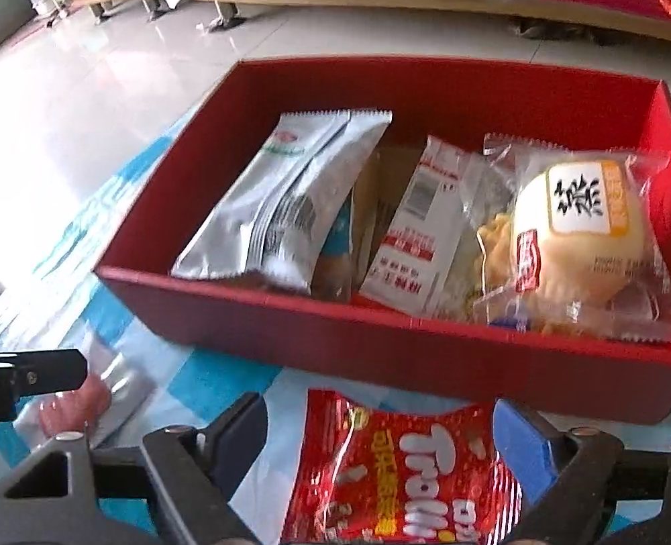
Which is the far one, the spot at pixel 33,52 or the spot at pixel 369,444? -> The spot at pixel 33,52 is further away.
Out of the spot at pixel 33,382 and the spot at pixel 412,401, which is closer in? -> Closer: the spot at pixel 33,382
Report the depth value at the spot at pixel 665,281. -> Somewhere near 0.155 metres.
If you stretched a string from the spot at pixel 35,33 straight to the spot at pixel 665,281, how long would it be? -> Somewhere around 2.521 metres.
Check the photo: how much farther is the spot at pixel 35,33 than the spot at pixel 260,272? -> by 1.611 metres
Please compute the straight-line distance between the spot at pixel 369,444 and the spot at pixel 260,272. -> ~0.087 metres
